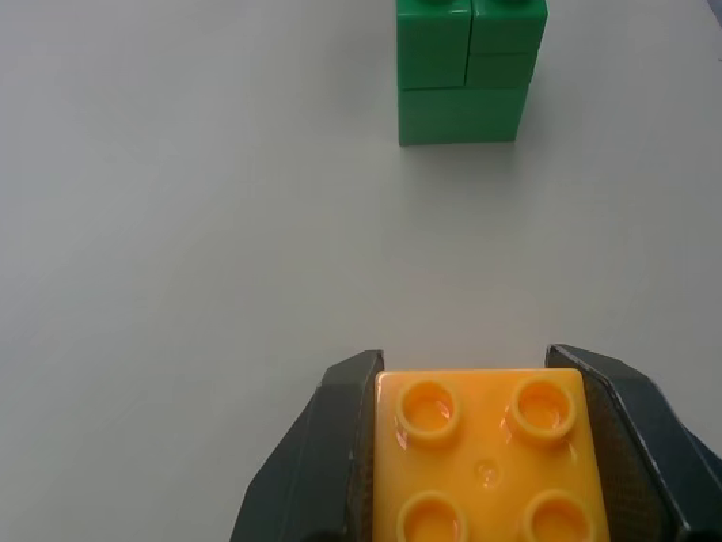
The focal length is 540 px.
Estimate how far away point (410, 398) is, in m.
0.082
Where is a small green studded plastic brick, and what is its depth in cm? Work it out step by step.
Position in the image: (506, 25)
Endpoints: (472, 26), (543, 26)
Span in the image = 543 - 472 = 71 px
Physical span ≈ 1.5 cm
Distance from the camera = focal length * physical span / span in the image = 540 * 1.5 / 71 = 11.4 cm
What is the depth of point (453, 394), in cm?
8.0
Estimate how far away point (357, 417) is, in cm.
7.4
